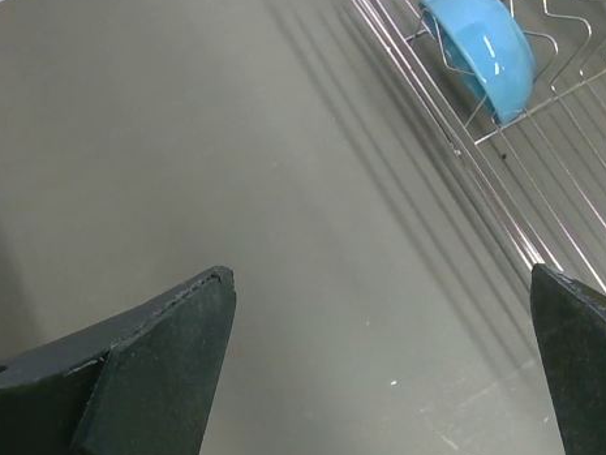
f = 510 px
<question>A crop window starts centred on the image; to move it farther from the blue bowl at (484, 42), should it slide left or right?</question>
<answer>left</answer>
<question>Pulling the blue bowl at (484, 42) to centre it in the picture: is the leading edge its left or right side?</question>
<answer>left</answer>
